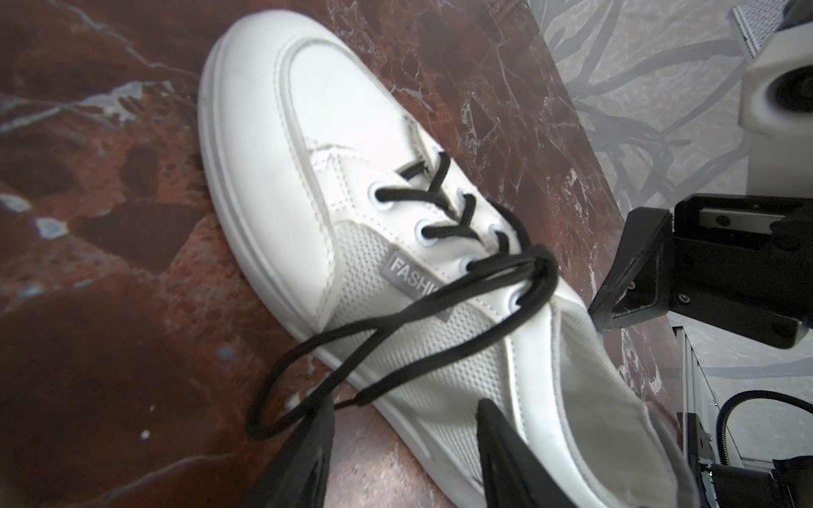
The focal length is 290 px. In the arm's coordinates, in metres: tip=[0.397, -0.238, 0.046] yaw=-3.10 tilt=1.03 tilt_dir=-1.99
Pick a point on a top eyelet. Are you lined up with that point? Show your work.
Top eyelet: at (382, 205)
Where the gripper would land if lowered straight down: (351, 411)
Gap right in the picture ≈ -0.021 m (measured parallel to the ground, though from here the point appears right of the landing spot)
Gap up in the picture ≈ 0.060 m
Picture right, in the arm's axes = (cos(yaw), sin(yaw)) = (cos(-3.10), sin(-3.10)) = (-0.999, -0.042)
Picture up, in the arm's axes = (-sin(yaw), cos(yaw)) = (0.042, -0.999)
Move = gap right × picture right + gap up × picture up = -0.021 × (-0.999, -0.042) + 0.060 × (0.042, -0.999) = (0.023, -0.059) m
New position = tip + move = (0.397, -0.238) + (0.023, -0.059) = (0.420, -0.297) m
Length of the move = √(0.023² + (-0.059)²) = 0.063 m
Lined up (within 0.02 m)? 0.063 ≥ 0.02, so no
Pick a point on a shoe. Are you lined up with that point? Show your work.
Shoe: at (391, 267)
Where the gripper would land if lowered straight down: (351, 411)
Gap right in the picture ≈ -0.016 m (measured parallel to the ground, though from here the point appears right of the landing spot)
Gap up in the picture ≈ 0.042 m
Picture right, in the arm's axes = (cos(yaw), sin(yaw)) = (cos(-3.10), sin(-3.10)) = (-0.999, -0.042)
Picture up, in the arm's axes = (-sin(yaw), cos(yaw)) = (0.042, -0.999)
Move = gap right × picture right + gap up × picture up = -0.016 × (-0.999, -0.042) + 0.042 × (0.042, -0.999) = (0.018, -0.041) m
New position = tip + move = (0.397, -0.238) + (0.018, -0.041) = (0.415, -0.279) m
Length of the move = √(0.018² + (-0.041)²) = 0.045 m
Lined up (within 0.02 m)? 0.045 ≥ 0.02, so no
